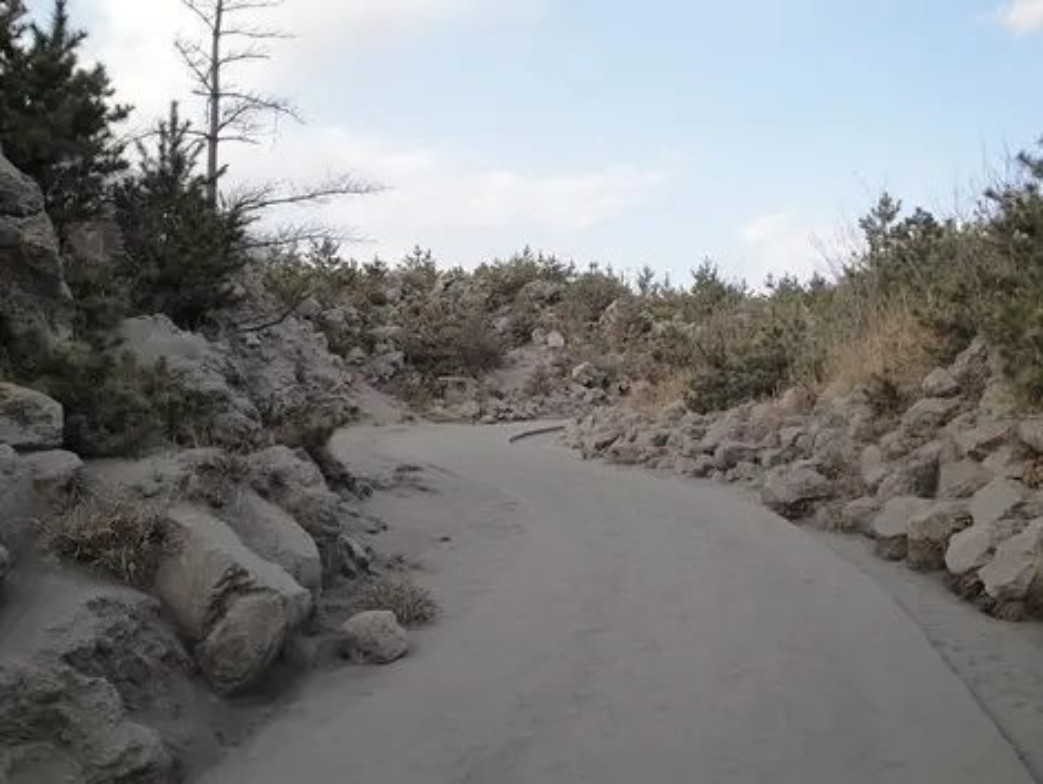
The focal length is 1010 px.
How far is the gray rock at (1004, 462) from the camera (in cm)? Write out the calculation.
Edge pixels: (981, 463), (1028, 463)
Physical span ≈ 32.8 cm
Span in pixels = 1028 - 981 = 47 px
Depth = focal length * physical span / span in pixels = 1010 * 32.8 / 47 = 704.9 cm
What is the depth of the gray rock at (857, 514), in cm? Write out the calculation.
Edge pixels: (840, 509), (879, 509)
Physical span ≈ 29.6 cm
Span in pixels = 879 - 840 = 39 px
Depth = focal length * physical span / span in pixels = 1010 * 29.6 / 39 = 766.6 cm
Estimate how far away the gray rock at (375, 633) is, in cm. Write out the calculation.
Edge pixels: (339, 638), (410, 638)
Physical span ≈ 35.9 cm
Span in pixels = 410 - 339 = 71 px
Depth = focal length * physical span / span in pixels = 1010 * 35.9 / 71 = 510.7 cm
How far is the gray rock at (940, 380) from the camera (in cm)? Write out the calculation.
Edge pixels: (921, 384), (960, 384)
Physical span ≈ 33.3 cm
Span in pixels = 960 - 921 = 39 px
Depth = focal length * physical span / span in pixels = 1010 * 33.3 / 39 = 862.4 cm
